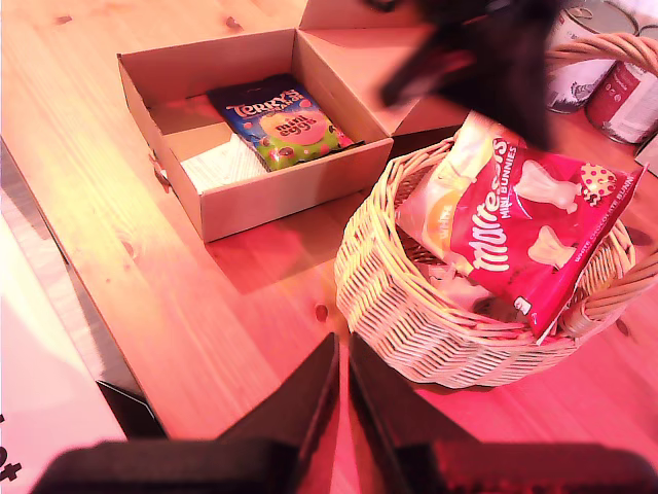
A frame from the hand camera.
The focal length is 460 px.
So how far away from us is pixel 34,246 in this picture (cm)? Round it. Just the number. 118
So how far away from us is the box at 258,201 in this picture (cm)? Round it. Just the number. 40
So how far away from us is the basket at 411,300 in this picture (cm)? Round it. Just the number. 29
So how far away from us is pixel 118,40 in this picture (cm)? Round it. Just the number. 56
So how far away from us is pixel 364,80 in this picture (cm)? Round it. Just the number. 51
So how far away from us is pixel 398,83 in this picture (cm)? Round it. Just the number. 20
